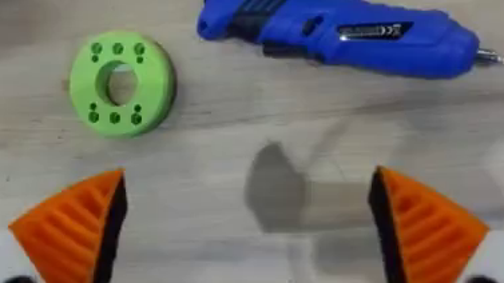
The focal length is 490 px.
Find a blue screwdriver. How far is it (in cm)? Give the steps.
Location: (337, 30)
Edges: (204, 8), (483, 48)
Apparent size = √((483 − 204)² + (48 − 8)²) = 282 px
Actual size ≈ 20.1 cm
Depth = focal length × actual size / apparent size = 490 × 20.1 / 282 = 34.9 cm
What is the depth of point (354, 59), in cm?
34.9
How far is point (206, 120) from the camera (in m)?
0.409
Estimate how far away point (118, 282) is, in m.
0.428
